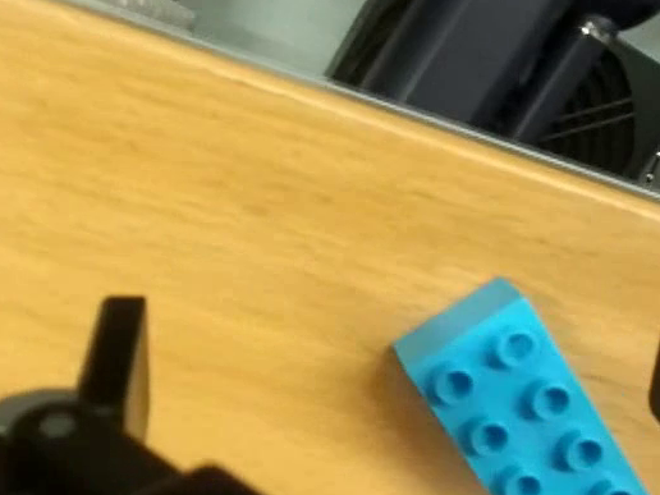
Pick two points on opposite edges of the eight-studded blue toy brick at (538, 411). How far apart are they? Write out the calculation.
Physical size: about 3.1 cm
Endpoints: (465, 458), (579, 386)
Size in the image = sqrt((579 - 465)^2 + (458 - 386)^2) = 135 px
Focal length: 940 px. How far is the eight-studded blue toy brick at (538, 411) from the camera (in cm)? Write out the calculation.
Depth = focal length * physical size / size in the image = 940 * 3.1 / 135 = 21.6 cm
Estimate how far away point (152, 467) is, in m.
0.103
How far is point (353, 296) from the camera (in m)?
0.228
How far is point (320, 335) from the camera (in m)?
0.231
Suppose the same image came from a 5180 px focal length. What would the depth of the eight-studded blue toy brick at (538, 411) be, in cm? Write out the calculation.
Depth = focal length * physical size / size in the image = 5180 * 3.1 / 135 = 118.9 cm
